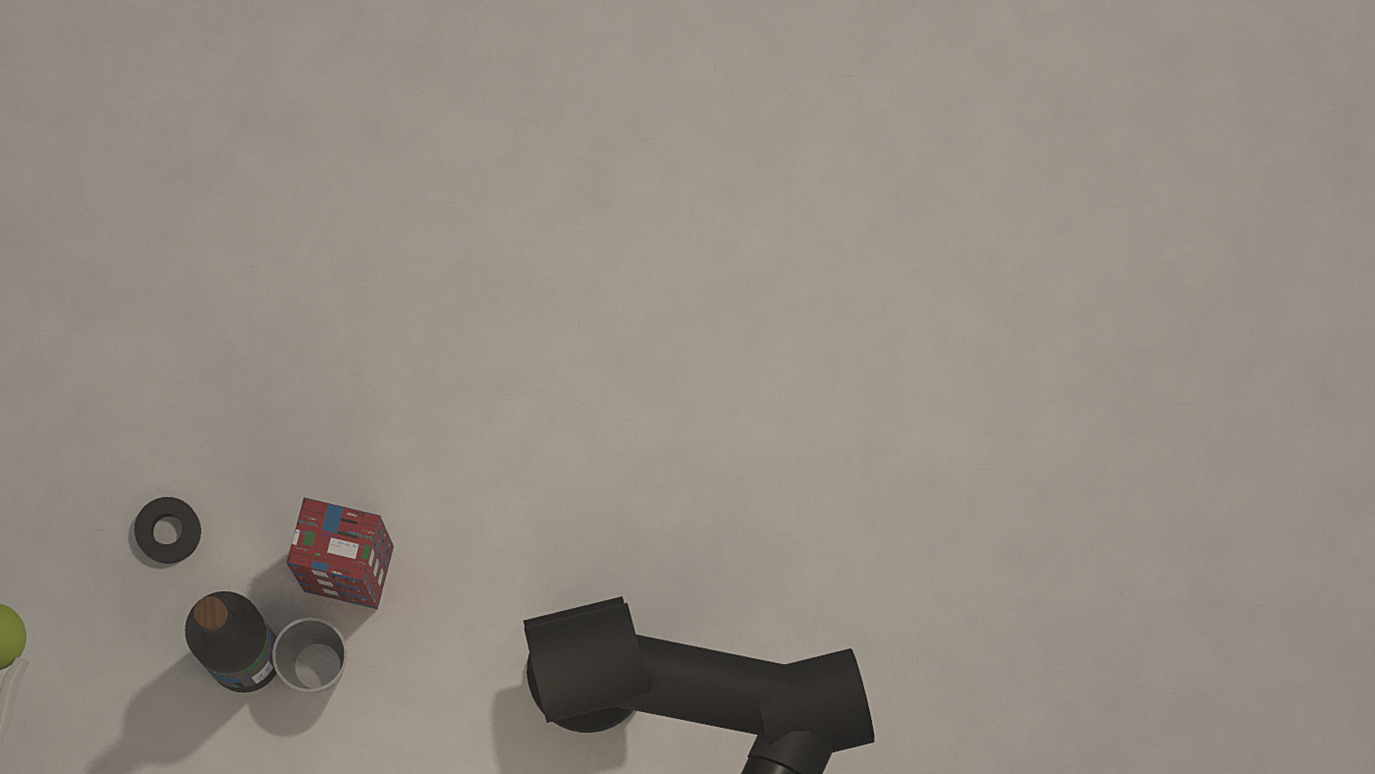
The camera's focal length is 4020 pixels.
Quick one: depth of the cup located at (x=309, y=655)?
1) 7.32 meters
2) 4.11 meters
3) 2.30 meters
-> 2)
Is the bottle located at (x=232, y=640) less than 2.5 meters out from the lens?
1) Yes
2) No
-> 2)
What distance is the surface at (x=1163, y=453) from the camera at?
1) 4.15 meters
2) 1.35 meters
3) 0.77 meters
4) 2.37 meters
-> 1)
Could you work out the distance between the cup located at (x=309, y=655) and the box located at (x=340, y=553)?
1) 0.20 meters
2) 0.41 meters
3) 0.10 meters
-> 1)
